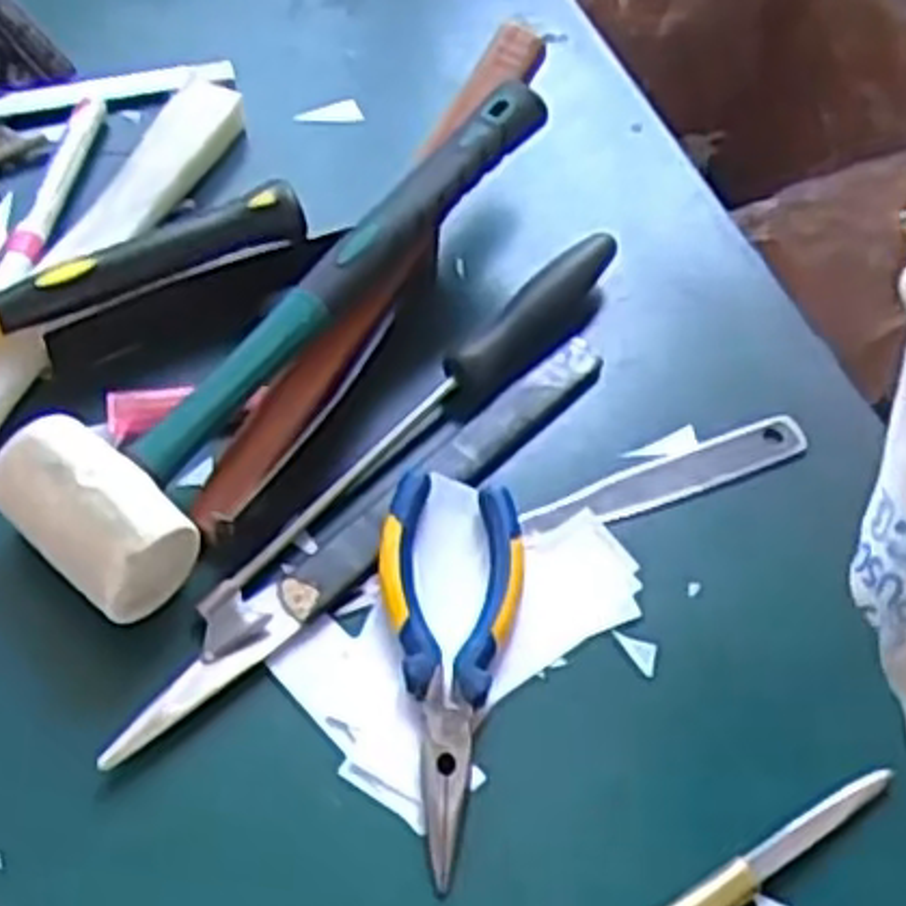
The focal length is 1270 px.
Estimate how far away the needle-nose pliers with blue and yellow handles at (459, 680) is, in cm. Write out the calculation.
Edge pixels: (510, 497), (433, 886)
Actual size ≈ 14.5 cm
Size in the image = √((510 − 433)² + (886 − 497)²) = 397 px
Depth = focal length × actual size ÷ size in the image = 1270 × 14.5 ÷ 397 = 46.4 cm
